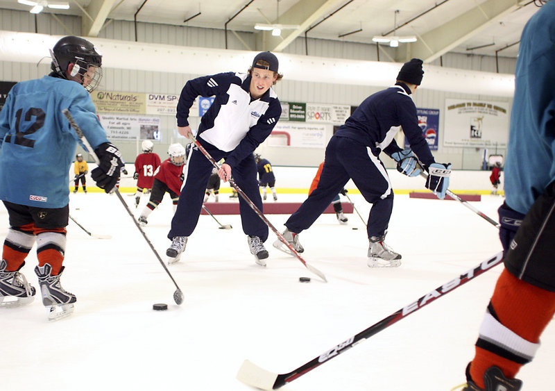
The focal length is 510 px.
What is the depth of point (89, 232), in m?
3.79
